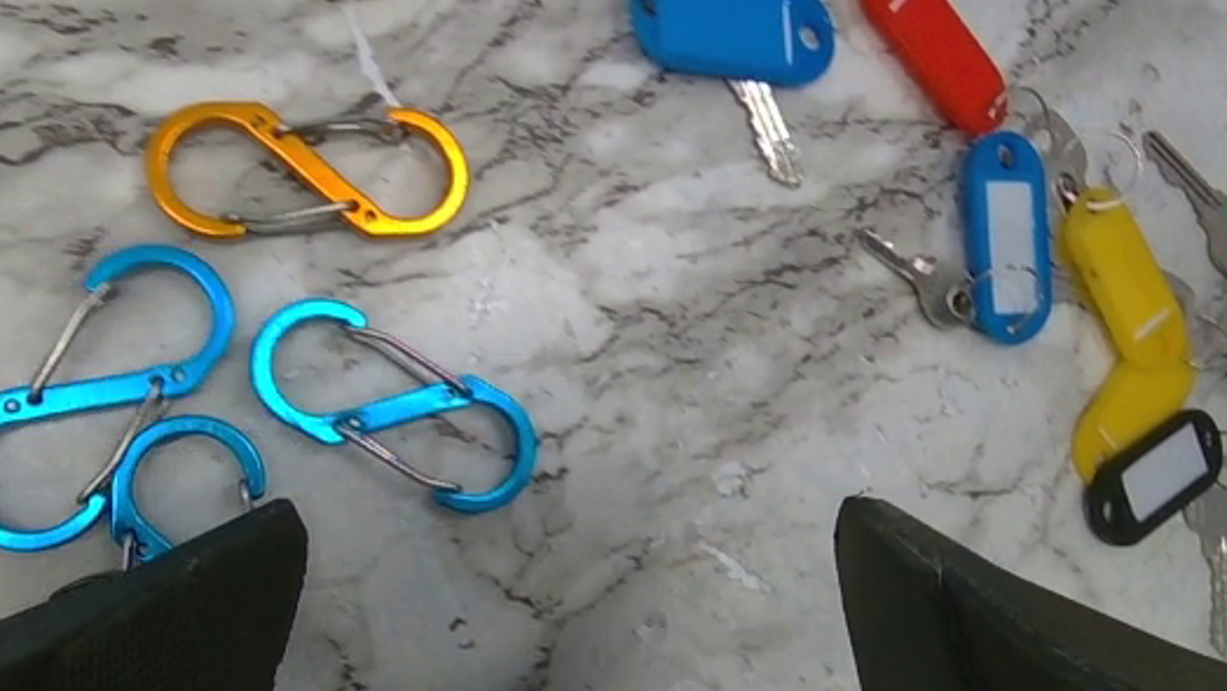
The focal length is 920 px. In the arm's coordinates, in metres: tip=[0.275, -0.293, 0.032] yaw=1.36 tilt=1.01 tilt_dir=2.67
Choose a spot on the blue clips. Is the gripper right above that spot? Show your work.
Blue clips: at (392, 401)
Going straight down, the gripper lands at: (530, 516)
Error right in the image ~ -0.026 m
Error up in the image ~ 0.020 m
Image right, in the arm's axes = (cos(yaw), sin(yaw)) = (cos(1.36), sin(1.36)) = (0.209, 0.978)
Image up, in the arm's axes = (-sin(yaw), cos(yaw)) = (-0.978, 0.209)
Move = error right * image right + error up * image up = -0.026 * (0.209, 0.978) + 0.020 * (-0.978, 0.209) = (-0.025, -0.021) m
New position = tip + move = (0.275, -0.293) + (-0.025, -0.021) = (0.250, -0.314) m
Length of the move = sqrt((-0.025)**2 + (-0.021)**2) = 0.033 m
Lined up (within 0.02 m)? 0.033 >= 0.02, so no
